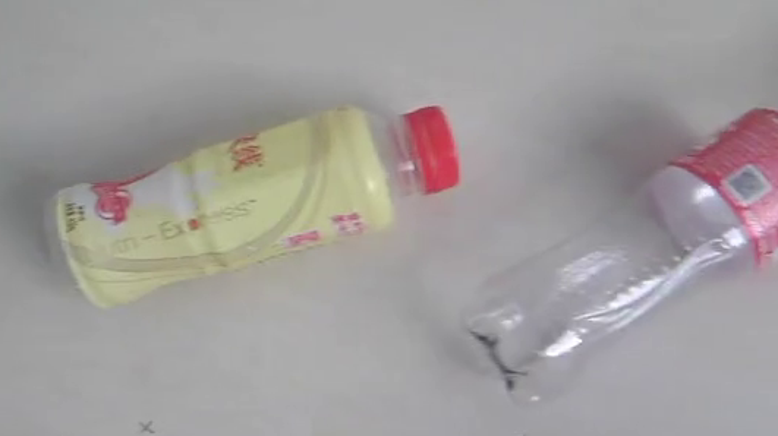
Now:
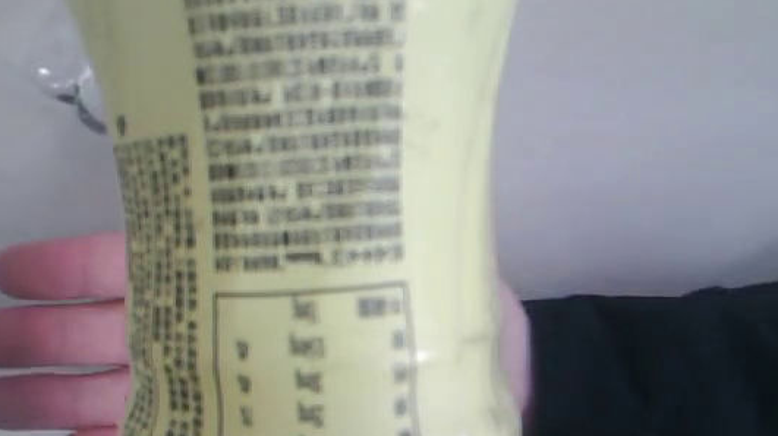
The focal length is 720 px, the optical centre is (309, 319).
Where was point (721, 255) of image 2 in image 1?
out of view
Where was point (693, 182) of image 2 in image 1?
out of view
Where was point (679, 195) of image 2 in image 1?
out of view
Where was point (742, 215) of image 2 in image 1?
out of view
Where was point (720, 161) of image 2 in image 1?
out of view
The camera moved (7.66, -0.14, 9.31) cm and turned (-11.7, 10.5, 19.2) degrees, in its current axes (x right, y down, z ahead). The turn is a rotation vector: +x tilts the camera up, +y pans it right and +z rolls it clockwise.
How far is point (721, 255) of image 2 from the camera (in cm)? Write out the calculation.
Same point in image 1: out of view, so can't triangulate
Depth by eye ≈ 29.4 cm
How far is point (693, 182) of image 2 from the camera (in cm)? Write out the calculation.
Same point in image 1: out of view, so can't triangulate
Depth by eye ≈ 29.1 cm
